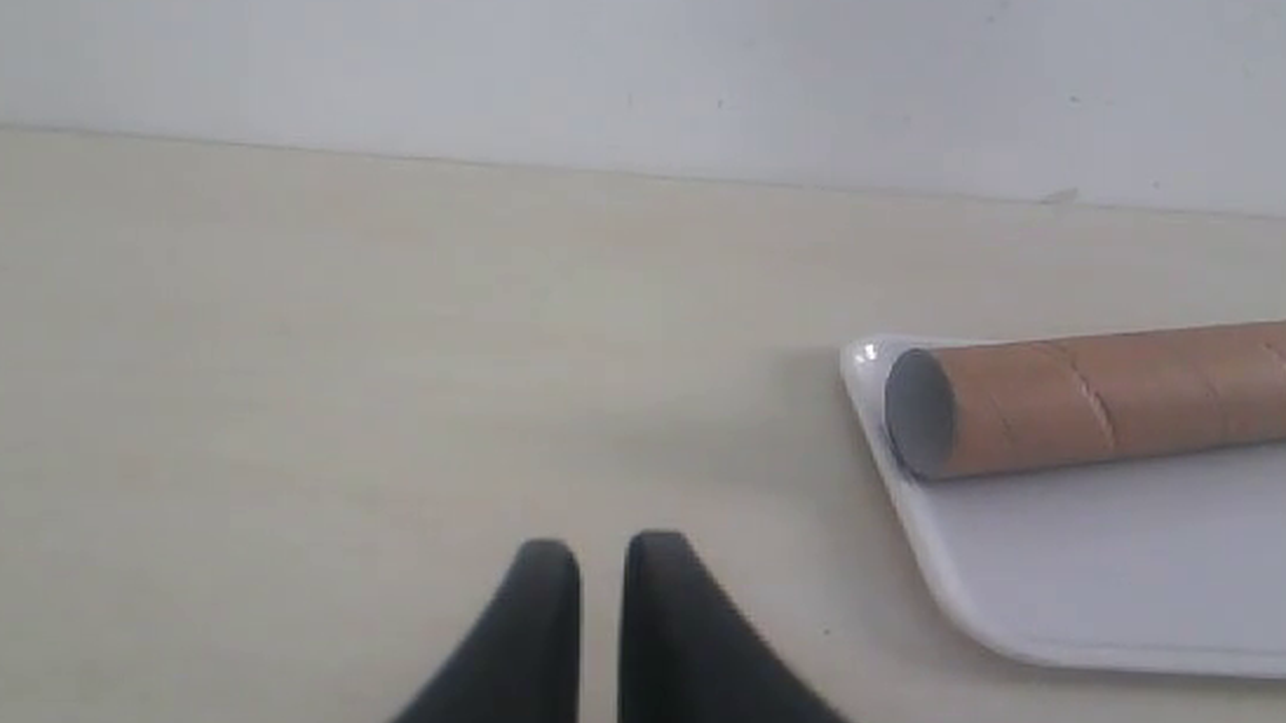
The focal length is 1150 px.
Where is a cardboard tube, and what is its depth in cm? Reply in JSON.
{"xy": [1024, 404], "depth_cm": 43.7}
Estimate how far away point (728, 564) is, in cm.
40.1
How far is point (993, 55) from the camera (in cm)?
66.6
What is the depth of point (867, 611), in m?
0.39
